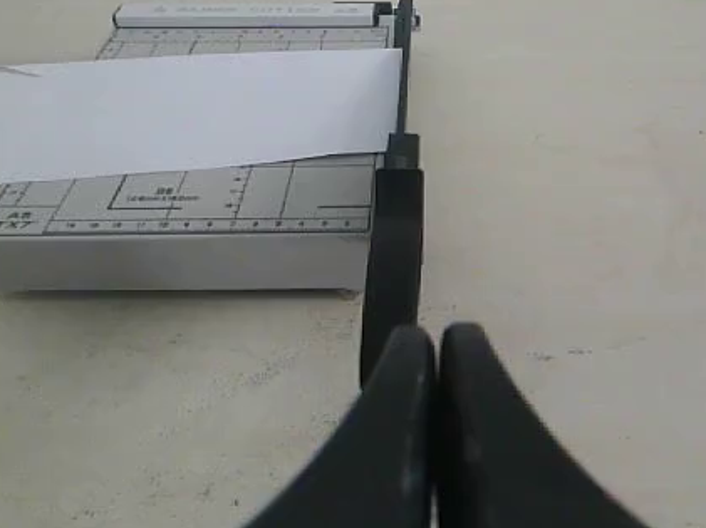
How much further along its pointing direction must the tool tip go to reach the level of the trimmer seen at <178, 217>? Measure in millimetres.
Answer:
226 millimetres.
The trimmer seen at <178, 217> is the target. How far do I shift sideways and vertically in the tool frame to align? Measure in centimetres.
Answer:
Left 11.0 centimetres / down 7.6 centimetres.
